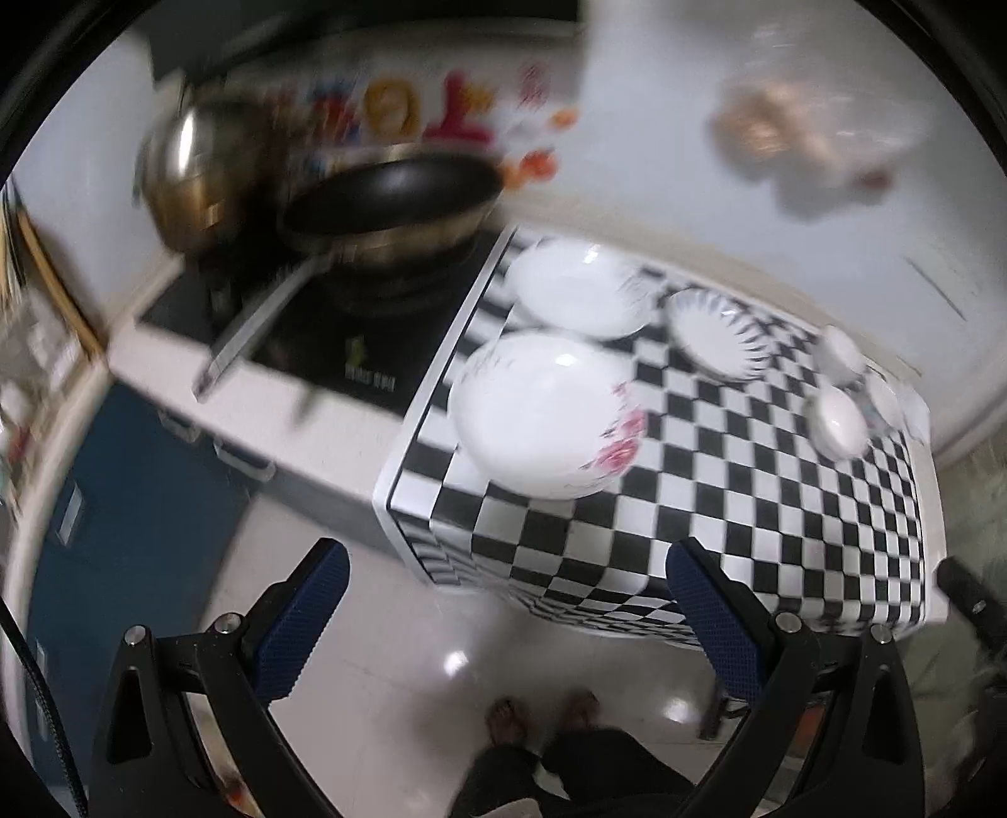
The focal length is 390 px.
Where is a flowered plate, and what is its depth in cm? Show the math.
Location: (545, 413)
Endpoints: (454, 382), (638, 450)
Apparent span = √((638 − 454)² + (450 − 382)²) = 196 px
Physical span ≈ 21.1 cm
Depth = focal length × physical span ÷ apparent span = 390 × 21.1 ÷ 196 = 42.0 cm
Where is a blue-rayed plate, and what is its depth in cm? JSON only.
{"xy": [718, 333], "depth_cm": 52.1}
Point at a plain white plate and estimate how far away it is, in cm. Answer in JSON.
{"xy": [576, 286], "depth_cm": 54.0}
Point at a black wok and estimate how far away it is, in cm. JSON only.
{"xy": [390, 195], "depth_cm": 49.9}
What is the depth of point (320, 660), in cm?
87.1
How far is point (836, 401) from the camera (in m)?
0.415
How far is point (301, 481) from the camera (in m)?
0.380
